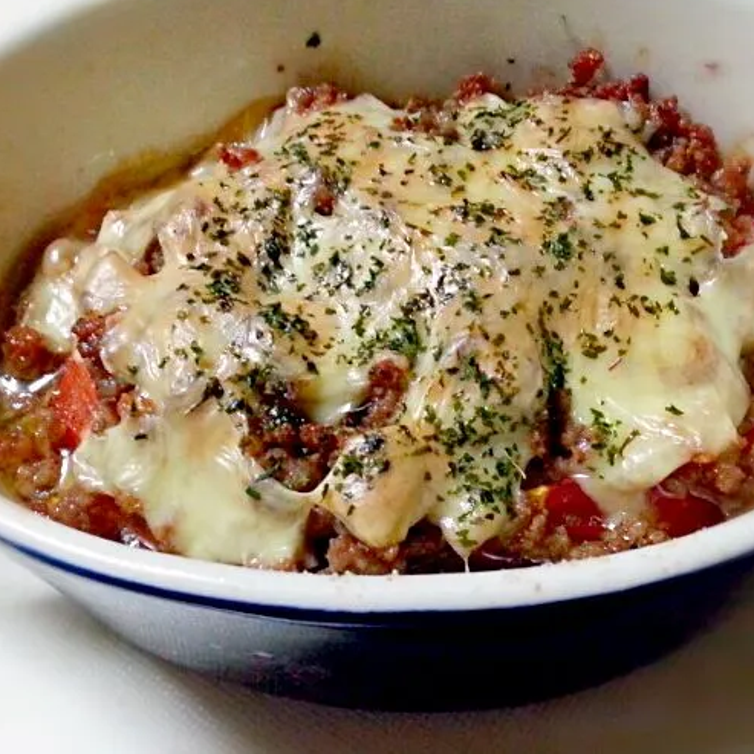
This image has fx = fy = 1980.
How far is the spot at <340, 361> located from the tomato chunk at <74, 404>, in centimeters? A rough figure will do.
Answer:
4 centimeters
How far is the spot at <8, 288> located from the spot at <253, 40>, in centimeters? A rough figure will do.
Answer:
5 centimeters
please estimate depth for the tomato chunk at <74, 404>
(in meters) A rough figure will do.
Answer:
0.26 meters
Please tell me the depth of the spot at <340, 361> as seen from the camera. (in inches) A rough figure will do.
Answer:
10 inches
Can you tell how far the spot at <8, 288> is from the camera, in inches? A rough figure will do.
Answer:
11 inches
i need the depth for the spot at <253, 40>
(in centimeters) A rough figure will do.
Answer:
30 centimeters
